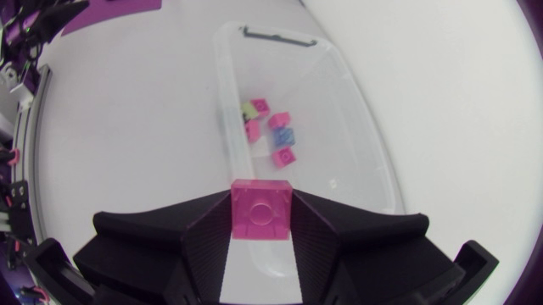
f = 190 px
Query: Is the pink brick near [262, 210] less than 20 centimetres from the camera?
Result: Yes.
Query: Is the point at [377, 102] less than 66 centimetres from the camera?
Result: Yes.
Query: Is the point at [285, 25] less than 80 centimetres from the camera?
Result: Yes.
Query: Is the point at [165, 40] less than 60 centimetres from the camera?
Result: Yes.
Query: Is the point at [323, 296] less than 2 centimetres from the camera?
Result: No.
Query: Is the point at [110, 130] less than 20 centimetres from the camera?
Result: No.
